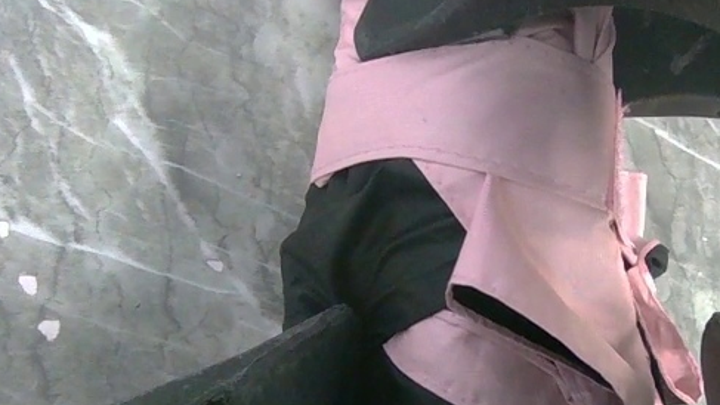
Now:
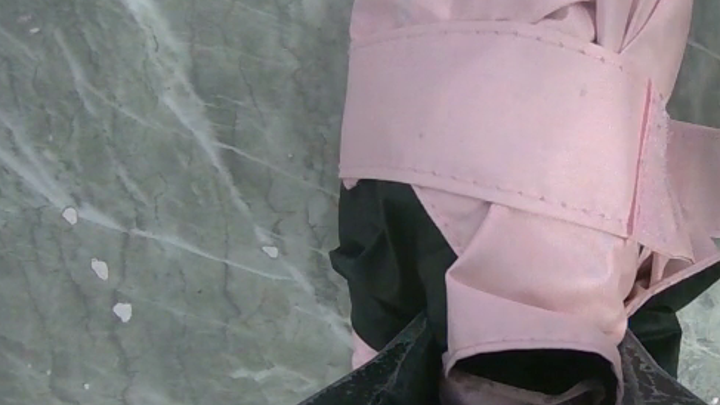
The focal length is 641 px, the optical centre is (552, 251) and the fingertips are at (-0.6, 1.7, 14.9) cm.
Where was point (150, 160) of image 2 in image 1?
[95, 176]
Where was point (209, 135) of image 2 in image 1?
[158, 154]
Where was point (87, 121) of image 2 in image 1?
[33, 139]
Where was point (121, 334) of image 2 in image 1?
[45, 354]
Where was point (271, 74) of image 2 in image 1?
[222, 103]
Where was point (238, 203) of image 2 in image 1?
[184, 218]
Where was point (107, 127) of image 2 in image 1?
[53, 145]
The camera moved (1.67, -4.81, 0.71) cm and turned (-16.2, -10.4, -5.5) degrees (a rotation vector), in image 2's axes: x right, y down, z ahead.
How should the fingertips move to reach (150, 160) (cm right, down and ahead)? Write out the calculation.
In image 1: (95, 176)
Lens distortion: small
Corrected for the turn = (95, 176) rotated by (16.2, 10.4, 5.5) degrees = (241, -39)
Disparity in y = -39 − 160 = -199 px
Pixels from centre = -39 − 251 = -290 px
Depth = (focal length × move down − pixels from centre × move ahead) / disparity = (641 × (-4.81) − (-290) × 0.71) / (-199) = (-3083.21 − (-205.9)) / (-199) = -2877.31 / (-199) = 14.5 cm
Right of the camera ≈ -9.3 cm
Down from the camera ≈ -2.1 cm
From the fingertips = (right, down, depth) − fingertips = (-9.3, -2.1, 14.5) − (-0.6, 1.7, 14.9) = (-8.7, -3.8, -0.4) cm
If I closed now, would that point be between the fingertips? no
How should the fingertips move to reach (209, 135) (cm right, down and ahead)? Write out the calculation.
In image 1: (158, 154)
Lens distortion: small
Corrected for the turn = (158, 154) rotated by (16.2, 10.4, 5.5) degrees = (296, -60)
Disparity in y = -60 − 135 = -195 px
Pixels from centre = -60 − 251 = -311 px
Depth = (focal length × move down − pixels from centre × move ahead) / disparity = (641 × (-4.81) − (-311) × 0.71) / (-195) = (-3083.21 − (-220.81)) / (-195) = -2862.4 / (-195) = 14.7 cm
Right of the camera = (x − centre x) × depth / focal length = (209 − 552) × 14.7 / 641 = -7.9 cm
Down from the camera = (y − centre y) × depth / focal length = (135 − 251) × 14.7 / 641 = -2.7 cm
From the fingertips = (right, down, depth) − fingertips = (-7.9, -2.7, 14.7) − (-0.6, 1.7, 14.9) = (-7.3, -4.4, -0.2) cm
If I closed now, would that point be between the fingertips? no
